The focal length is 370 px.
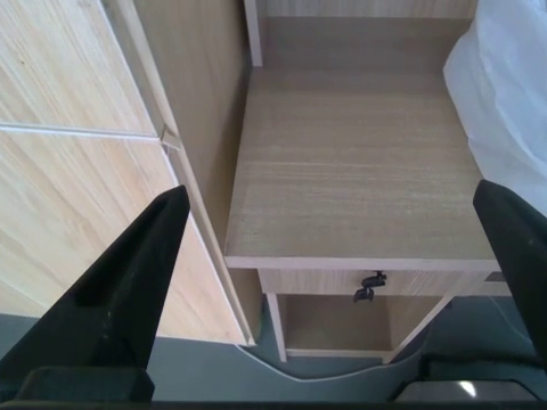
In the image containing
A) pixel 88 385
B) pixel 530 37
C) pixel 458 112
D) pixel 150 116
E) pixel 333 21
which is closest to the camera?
pixel 88 385

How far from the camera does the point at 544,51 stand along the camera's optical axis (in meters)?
0.372

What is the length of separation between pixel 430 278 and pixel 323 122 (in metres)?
0.244

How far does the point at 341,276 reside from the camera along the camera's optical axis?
458 millimetres

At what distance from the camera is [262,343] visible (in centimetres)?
101.9

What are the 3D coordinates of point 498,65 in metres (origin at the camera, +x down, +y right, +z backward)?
(-0.157, 0.252, -0.416)

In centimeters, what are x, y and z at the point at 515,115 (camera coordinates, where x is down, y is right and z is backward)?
(-9.5, 25.6, -39.1)

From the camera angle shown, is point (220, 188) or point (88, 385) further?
point (220, 188)

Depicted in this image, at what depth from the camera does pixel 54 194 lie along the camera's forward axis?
457mm

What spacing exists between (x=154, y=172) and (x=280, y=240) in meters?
0.148

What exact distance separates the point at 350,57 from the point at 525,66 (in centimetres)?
26.2

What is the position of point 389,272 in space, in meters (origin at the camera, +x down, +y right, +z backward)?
(0.081, 0.135, -0.440)

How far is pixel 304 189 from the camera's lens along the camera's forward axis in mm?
444

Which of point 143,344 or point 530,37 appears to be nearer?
point 143,344

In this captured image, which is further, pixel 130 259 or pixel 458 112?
pixel 458 112

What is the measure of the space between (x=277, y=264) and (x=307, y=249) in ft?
0.119

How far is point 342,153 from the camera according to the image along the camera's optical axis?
47.5 centimetres

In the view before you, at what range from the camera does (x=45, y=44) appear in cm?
28.3

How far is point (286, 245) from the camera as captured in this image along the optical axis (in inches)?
15.86

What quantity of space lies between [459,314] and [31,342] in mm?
1154

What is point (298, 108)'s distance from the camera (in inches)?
20.64

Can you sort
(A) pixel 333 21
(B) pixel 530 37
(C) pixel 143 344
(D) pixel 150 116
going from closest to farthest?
(C) pixel 143 344, (D) pixel 150 116, (B) pixel 530 37, (A) pixel 333 21

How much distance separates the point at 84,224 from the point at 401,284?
0.421 meters
